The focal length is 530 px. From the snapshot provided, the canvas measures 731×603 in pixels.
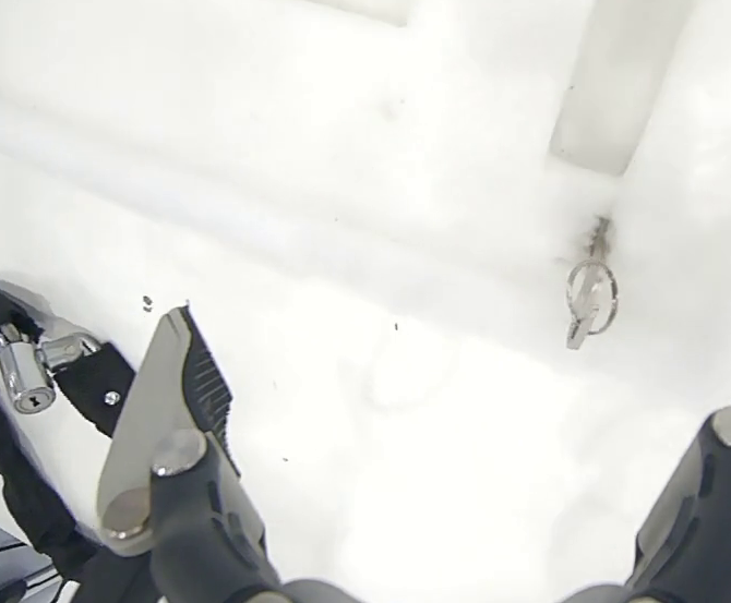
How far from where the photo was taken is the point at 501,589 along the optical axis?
0.876 ft

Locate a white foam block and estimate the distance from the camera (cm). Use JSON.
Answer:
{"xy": [235, 50], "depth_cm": 16.9}

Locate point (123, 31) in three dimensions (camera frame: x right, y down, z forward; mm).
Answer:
(-79, -89, 182)

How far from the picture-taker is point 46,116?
20.5 cm

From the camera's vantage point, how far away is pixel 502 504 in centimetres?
24.3

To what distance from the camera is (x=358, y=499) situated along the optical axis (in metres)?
0.283

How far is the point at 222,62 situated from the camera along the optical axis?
0.565 ft

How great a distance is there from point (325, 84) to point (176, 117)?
0.182 ft

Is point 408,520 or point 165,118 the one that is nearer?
point 165,118

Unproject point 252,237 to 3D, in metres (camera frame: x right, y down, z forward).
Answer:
(-0.039, -0.023, 0.193)

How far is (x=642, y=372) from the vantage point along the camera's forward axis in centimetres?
18.5

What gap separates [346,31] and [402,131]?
0.033 meters

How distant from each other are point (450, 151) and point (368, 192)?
0.096 ft

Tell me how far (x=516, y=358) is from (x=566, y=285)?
6.4cm

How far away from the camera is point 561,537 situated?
0.236 metres

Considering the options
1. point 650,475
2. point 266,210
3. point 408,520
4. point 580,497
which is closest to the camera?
point 266,210

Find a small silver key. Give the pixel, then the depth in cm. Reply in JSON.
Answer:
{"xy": [589, 291], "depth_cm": 14.6}

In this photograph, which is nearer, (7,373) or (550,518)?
(550,518)

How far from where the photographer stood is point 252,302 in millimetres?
256
